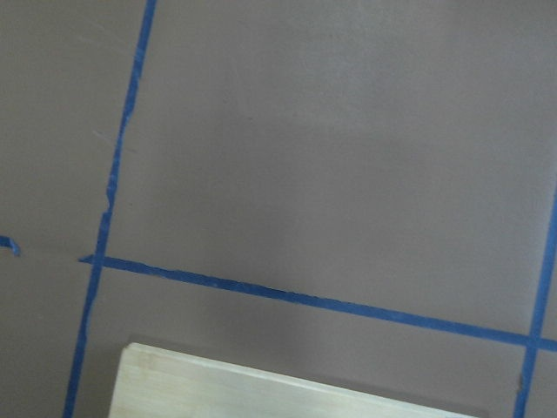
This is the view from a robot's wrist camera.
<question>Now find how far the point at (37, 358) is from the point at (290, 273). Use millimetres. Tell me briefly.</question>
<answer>Estimated: 255 millimetres.</answer>
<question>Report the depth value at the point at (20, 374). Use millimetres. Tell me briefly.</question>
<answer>383 millimetres from the camera.</answer>
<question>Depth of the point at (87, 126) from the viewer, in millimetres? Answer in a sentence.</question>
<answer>The camera is 387 millimetres from the point at (87, 126).</answer>
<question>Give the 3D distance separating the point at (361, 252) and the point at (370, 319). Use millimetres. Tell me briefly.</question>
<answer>Somewhere around 61 millimetres.</answer>
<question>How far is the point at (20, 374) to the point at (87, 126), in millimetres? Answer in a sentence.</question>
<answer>That's roughly 246 millimetres.</answer>
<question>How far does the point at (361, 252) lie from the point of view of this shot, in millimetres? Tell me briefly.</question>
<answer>368 millimetres.</answer>
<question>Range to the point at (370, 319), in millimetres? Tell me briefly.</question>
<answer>366 millimetres, roughly.</answer>
